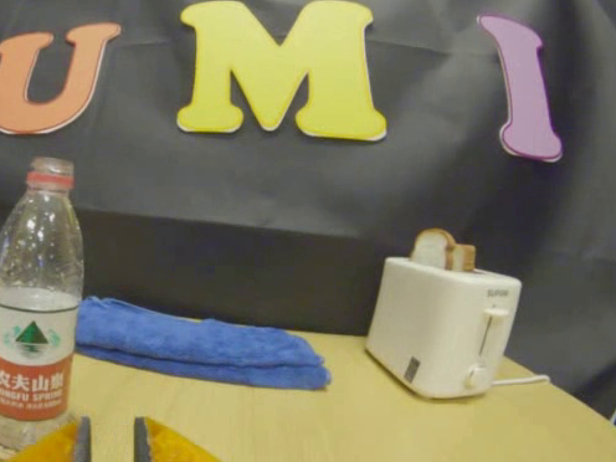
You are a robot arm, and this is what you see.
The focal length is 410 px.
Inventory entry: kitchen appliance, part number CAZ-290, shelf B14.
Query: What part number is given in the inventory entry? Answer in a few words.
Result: CAZ-290
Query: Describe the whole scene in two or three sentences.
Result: A light wooden table holds a clear plastic bottle with a red and white label, a folded blue cloth and a white toaster with bread in it. Behind the table hangs a dark backdrop with large orange, yellow and purple letters on it. Parts of a gripper with orange-yellow pieces show at the bottom edge.
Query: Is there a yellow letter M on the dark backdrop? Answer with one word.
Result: Yes
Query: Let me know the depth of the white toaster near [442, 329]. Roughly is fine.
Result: 17 in
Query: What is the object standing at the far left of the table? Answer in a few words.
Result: A clear plastic water bottle
